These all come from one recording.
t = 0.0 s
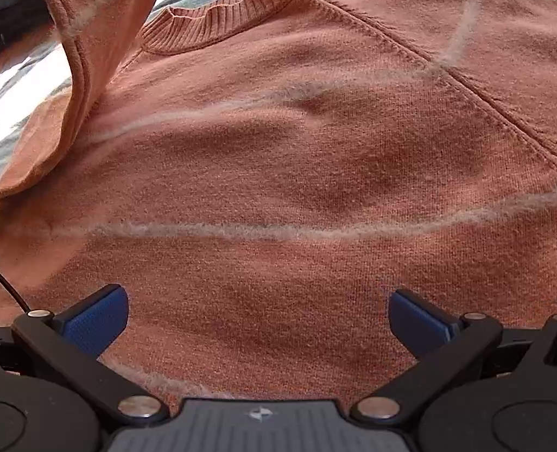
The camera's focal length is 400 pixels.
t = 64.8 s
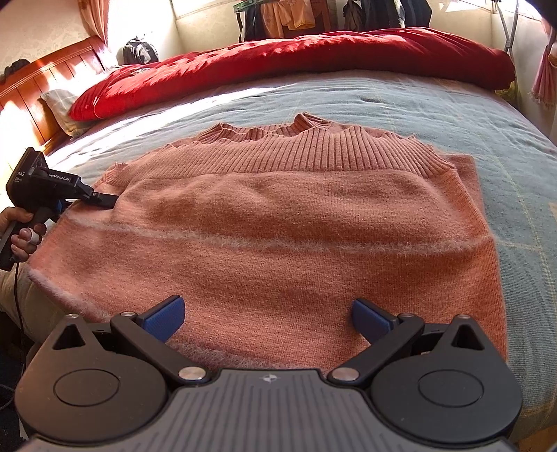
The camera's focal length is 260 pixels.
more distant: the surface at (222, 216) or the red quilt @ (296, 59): red quilt @ (296, 59)
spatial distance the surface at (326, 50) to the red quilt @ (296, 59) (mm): 92
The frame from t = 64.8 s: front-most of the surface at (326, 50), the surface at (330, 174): surface at (330, 174)
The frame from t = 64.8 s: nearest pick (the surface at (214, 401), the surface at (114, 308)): surface at (214, 401)
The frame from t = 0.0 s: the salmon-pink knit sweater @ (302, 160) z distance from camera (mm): 215
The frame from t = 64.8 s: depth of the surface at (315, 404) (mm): 48
